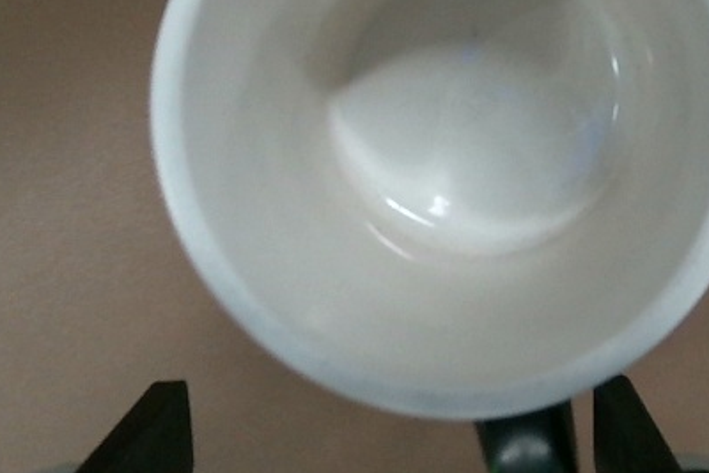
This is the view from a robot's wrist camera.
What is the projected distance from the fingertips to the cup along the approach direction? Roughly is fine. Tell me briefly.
That'd be 4 centimeters.
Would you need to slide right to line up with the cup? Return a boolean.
True
